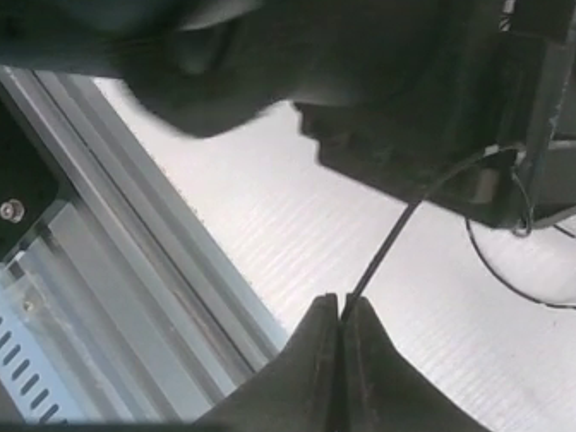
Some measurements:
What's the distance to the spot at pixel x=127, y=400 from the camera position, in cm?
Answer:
38.0 cm
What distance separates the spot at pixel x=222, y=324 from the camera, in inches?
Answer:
14.1 in
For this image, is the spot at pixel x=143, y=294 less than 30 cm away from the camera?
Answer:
no
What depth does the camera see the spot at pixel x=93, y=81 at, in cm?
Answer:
40.1 cm
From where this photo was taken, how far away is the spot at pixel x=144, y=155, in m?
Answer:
0.383 m
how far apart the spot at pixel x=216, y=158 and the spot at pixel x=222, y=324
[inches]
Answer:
3.5 in
